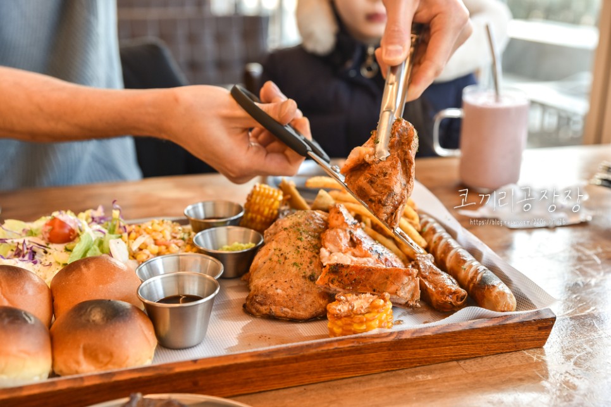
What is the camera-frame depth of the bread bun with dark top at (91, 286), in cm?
62.3
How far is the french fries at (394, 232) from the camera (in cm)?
75.2
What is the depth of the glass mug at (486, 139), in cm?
91.9
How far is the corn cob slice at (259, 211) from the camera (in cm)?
78.2
